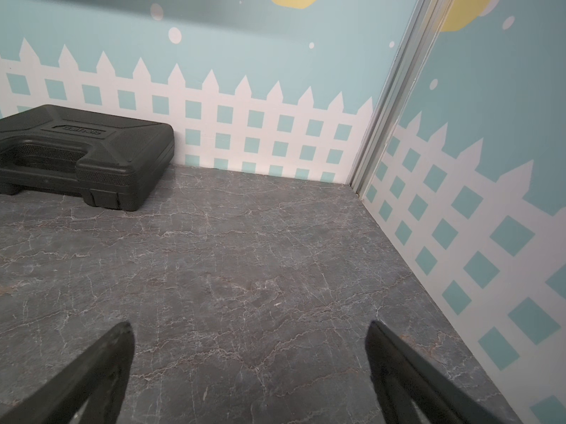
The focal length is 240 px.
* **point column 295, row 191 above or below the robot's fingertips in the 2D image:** above
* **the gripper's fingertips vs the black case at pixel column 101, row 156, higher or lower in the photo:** lower
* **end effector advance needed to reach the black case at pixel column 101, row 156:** 23.5 centimetres
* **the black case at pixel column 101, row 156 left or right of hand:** left
